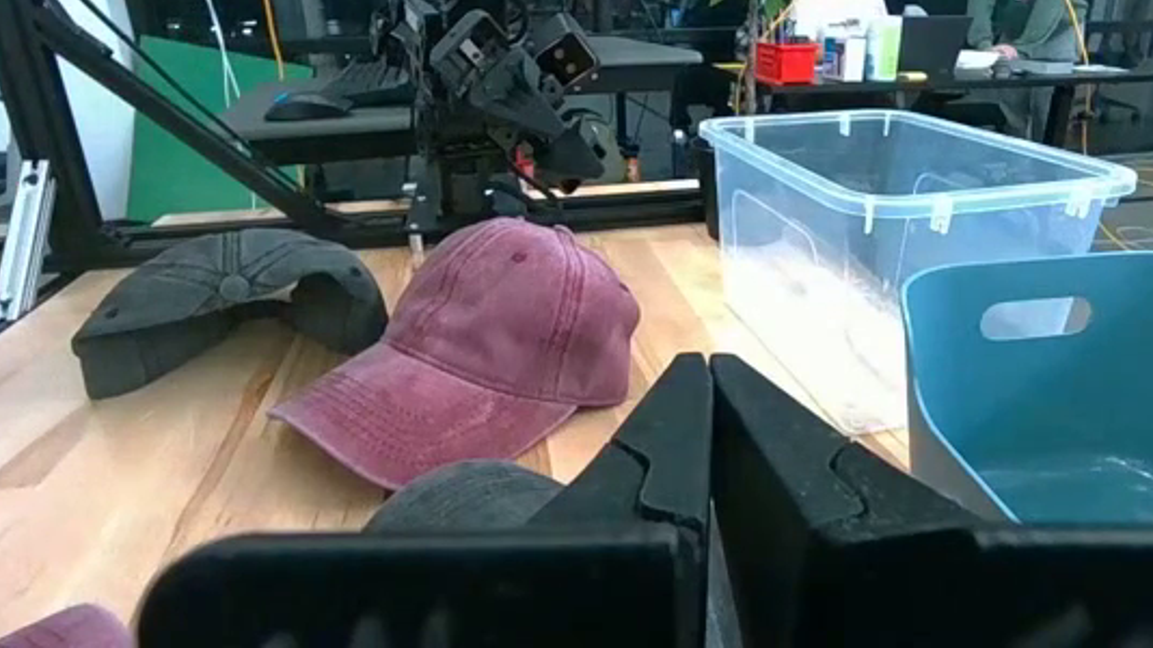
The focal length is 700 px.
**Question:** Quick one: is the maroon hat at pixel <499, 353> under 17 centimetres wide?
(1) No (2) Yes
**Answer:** 2

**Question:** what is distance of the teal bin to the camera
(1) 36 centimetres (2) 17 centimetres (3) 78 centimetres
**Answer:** 1

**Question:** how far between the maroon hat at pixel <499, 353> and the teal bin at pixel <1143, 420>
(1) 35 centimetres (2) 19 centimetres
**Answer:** 1

